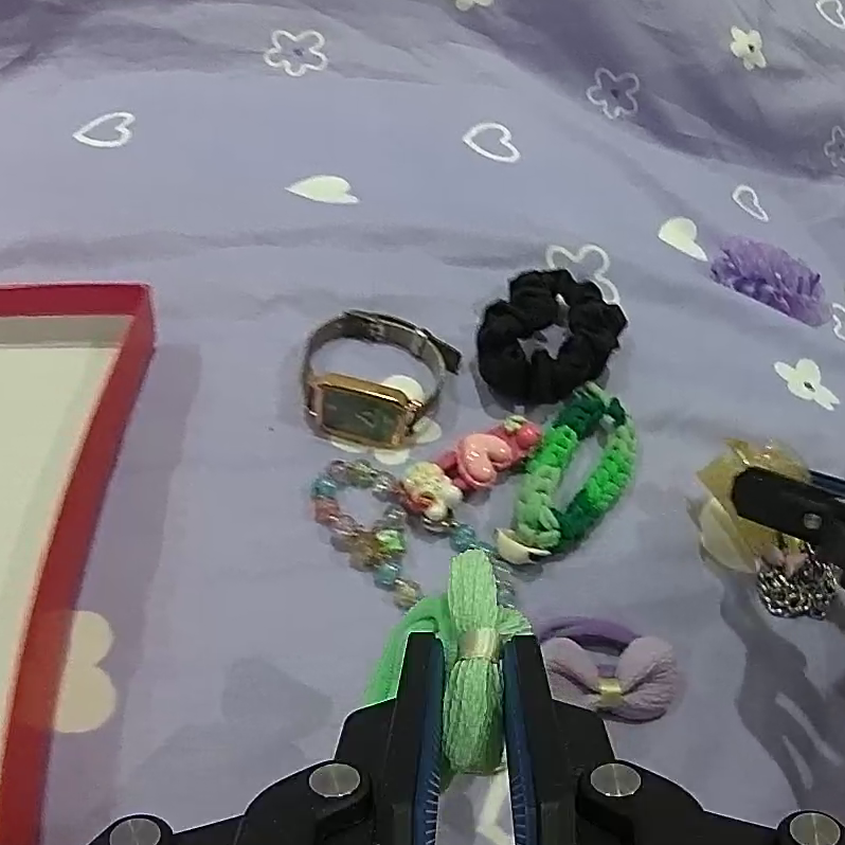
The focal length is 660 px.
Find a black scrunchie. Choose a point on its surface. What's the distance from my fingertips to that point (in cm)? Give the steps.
Where the fingertips would meet: at (468, 659), depth ≈ 13.1 cm
Black scrunchie: at (551, 334), depth ≈ 27.2 cm
Ahead = object depth - fingertip depth = 27.2 - 13.1 = 14.1 cm
Right of the fingertips ≈ 3.5 cm
Down from the fingertips ≈ -10.1 cm
Distance = √(ahead² + right² + down²) = √(14.1² + 3.5² + (-10.1)²) = 17.7 cm
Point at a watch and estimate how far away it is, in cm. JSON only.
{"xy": [363, 408], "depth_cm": 23.1}
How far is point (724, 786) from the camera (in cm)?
17.7
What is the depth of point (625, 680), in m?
0.185
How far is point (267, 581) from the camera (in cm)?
19.2
